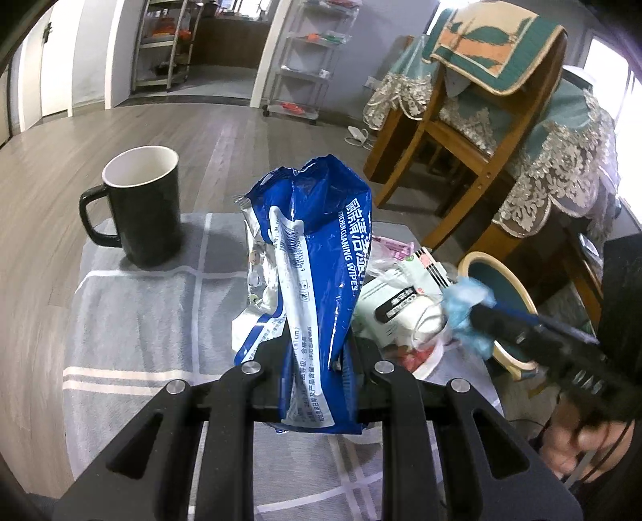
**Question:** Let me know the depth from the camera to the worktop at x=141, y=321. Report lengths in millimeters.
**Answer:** 195 mm.

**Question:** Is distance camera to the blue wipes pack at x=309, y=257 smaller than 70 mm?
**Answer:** Nope.

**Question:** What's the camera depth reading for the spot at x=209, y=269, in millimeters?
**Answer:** 263 mm.

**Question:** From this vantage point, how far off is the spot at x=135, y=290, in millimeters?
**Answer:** 212 mm.

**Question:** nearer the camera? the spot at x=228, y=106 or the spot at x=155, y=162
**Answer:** The spot at x=155, y=162.

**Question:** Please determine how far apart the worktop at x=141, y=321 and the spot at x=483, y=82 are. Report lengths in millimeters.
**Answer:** 747 mm.

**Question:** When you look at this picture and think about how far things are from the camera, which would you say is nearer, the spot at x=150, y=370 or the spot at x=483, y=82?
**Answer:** The spot at x=150, y=370.

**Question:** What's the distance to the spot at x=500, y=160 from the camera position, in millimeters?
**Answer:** 440 mm.

